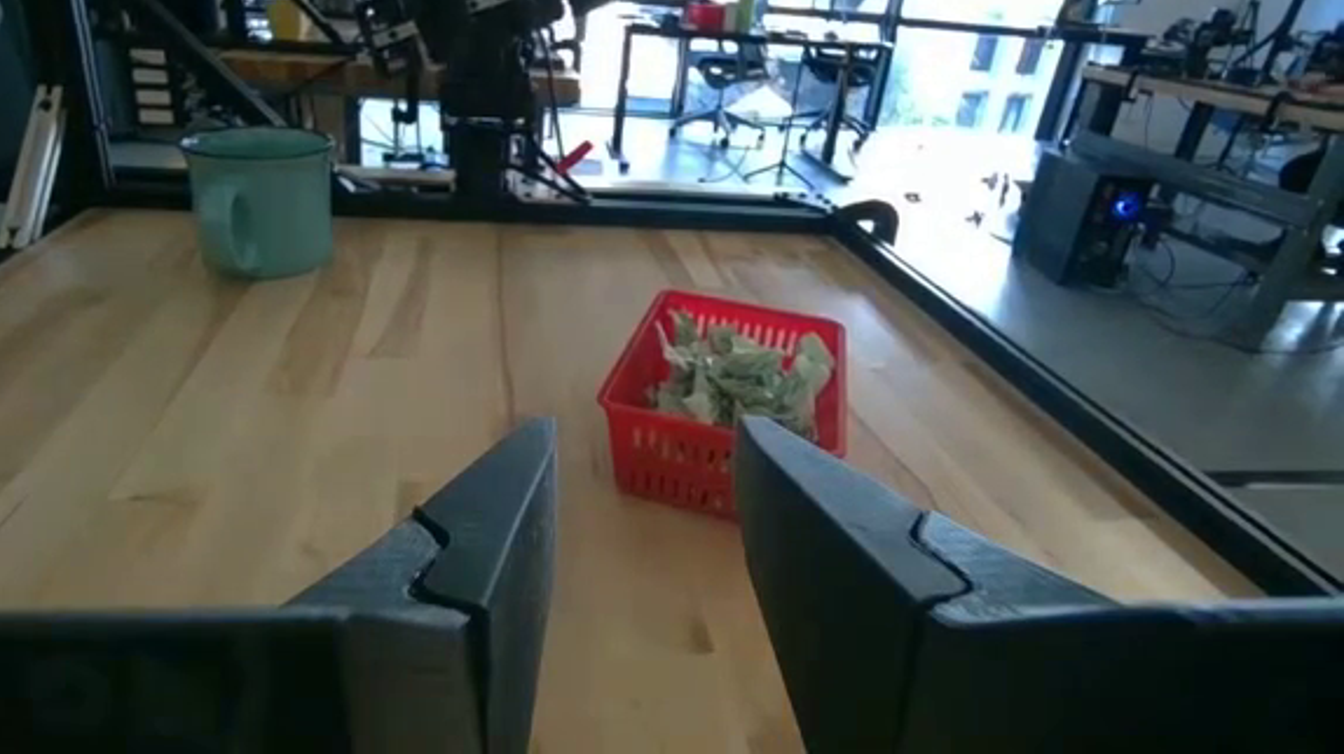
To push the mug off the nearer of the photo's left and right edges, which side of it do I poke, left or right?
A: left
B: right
B
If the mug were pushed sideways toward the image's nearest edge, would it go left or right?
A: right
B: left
B
